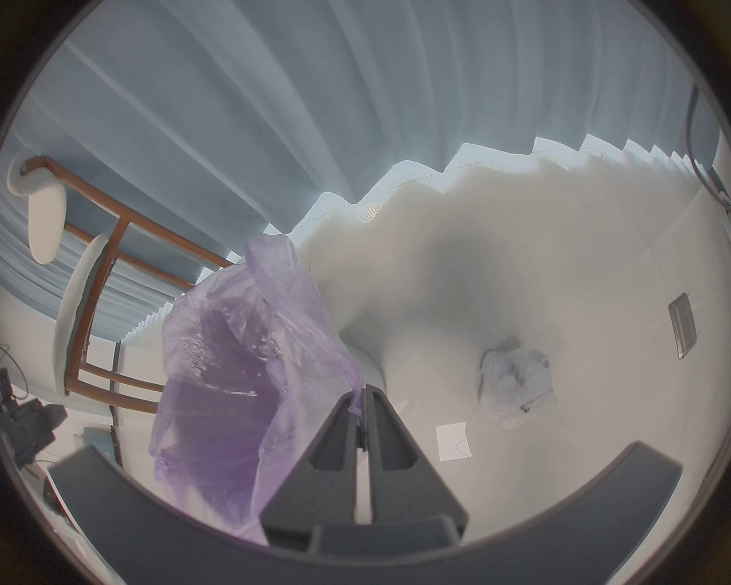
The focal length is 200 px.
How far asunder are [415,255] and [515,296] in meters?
0.196

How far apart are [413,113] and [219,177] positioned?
408 mm

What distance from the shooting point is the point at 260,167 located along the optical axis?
34.9cm

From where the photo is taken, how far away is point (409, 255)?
15.13 inches

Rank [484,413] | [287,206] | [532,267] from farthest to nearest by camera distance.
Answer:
1. [287,206]
2. [532,267]
3. [484,413]

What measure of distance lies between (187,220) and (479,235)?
0.671 metres

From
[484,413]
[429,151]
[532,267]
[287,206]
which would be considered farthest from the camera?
[287,206]

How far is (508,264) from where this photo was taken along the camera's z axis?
0.302 m

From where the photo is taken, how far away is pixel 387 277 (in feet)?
1.267

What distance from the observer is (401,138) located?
0.369 metres

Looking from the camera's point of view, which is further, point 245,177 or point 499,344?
point 245,177

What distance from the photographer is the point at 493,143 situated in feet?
1.119

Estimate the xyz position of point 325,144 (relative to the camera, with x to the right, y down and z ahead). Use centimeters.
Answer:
(-7.1, -26.9, 30.5)

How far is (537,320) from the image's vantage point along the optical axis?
0.254 meters

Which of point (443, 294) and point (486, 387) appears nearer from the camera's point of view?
point (486, 387)

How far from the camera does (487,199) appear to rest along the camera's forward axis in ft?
1.171

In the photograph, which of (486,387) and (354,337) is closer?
(486,387)

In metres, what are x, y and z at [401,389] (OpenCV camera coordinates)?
(0.061, 0.158, 0.303)

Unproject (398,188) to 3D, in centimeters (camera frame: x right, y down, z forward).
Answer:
(8.6, -26.3, 46.1)

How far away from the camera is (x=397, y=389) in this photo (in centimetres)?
30.6

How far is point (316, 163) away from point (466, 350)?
18.32 inches

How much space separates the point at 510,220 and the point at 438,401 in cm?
36.1

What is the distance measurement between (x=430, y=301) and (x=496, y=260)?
0.143 metres
